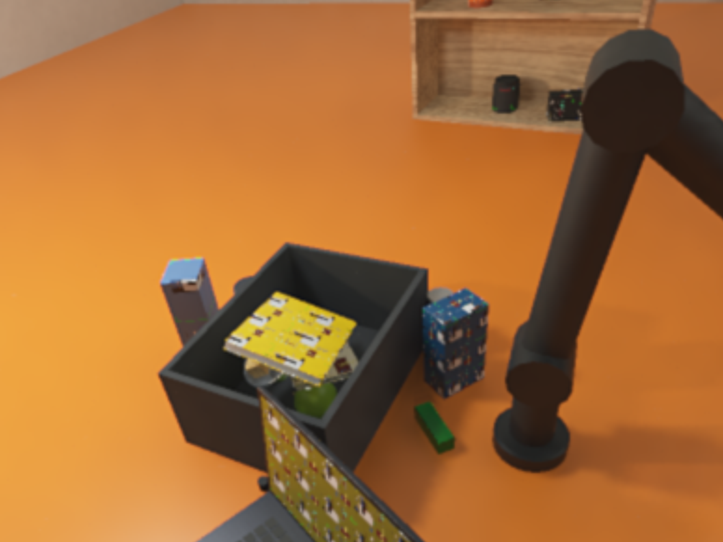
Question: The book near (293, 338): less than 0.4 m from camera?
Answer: No

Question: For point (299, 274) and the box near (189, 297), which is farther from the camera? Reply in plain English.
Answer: Point (299, 274) is farther.

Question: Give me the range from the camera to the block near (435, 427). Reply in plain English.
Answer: Estimated at 0.964 m.

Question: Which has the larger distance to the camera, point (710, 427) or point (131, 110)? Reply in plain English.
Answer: Point (131, 110) is deeper.

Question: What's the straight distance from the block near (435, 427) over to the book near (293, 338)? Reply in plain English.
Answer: Roughly 0.272 m.

